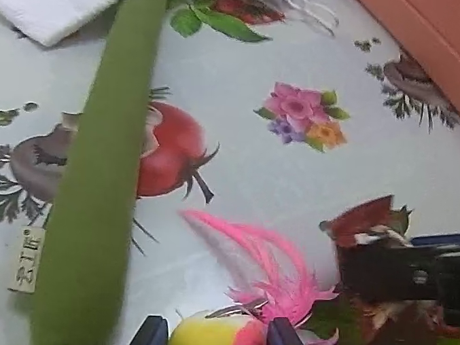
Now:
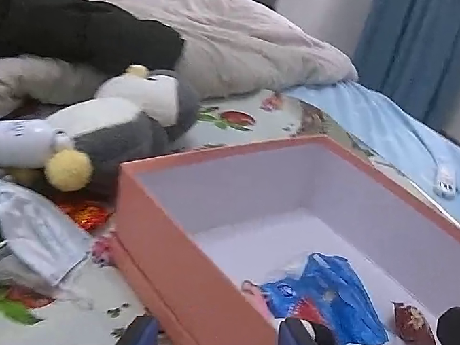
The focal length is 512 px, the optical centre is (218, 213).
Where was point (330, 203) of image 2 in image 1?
out of view
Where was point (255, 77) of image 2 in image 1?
out of view
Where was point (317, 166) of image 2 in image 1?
out of view
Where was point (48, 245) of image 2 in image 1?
out of view
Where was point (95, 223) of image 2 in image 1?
out of view
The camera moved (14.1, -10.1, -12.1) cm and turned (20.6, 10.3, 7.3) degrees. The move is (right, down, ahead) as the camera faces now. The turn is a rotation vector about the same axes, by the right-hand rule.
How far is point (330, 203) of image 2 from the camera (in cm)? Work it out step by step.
Same point in image 1: out of view, so can't triangulate
Estimated depth ≈ 70.5 cm
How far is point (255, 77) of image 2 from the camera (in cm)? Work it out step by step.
Same point in image 1: out of view, so can't triangulate
Estimated depth ≈ 107.0 cm
